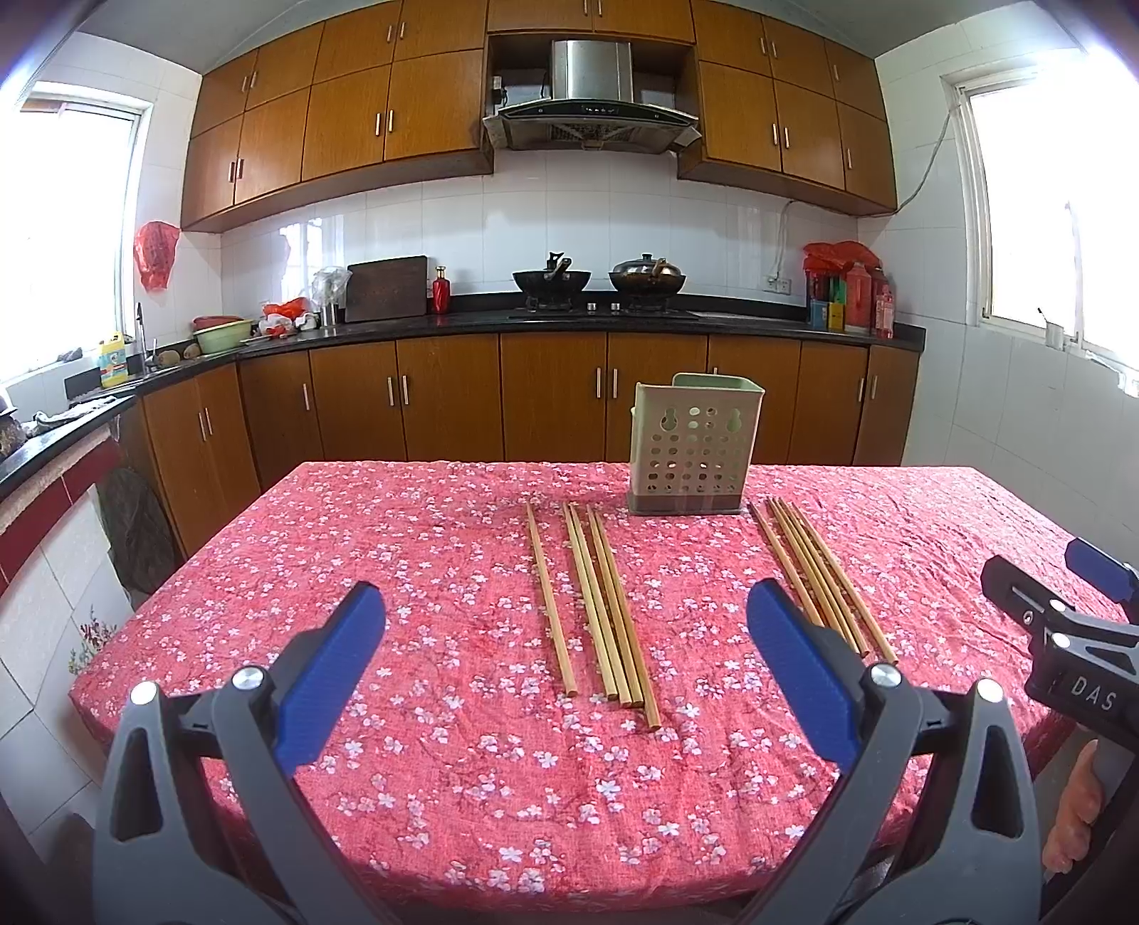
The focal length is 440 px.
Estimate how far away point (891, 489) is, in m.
0.524
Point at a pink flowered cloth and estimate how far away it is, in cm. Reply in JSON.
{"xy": [460, 782], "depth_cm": 18.4}
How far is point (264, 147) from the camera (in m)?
1.232
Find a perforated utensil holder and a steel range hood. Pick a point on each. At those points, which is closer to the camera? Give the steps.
Perforated utensil holder: at (694, 428), depth ≈ 43.0 cm
Steel range hood: at (591, 114), depth ≈ 128.2 cm
Depths: 43.0 < 128.2
Answer: perforated utensil holder
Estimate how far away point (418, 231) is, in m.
1.807
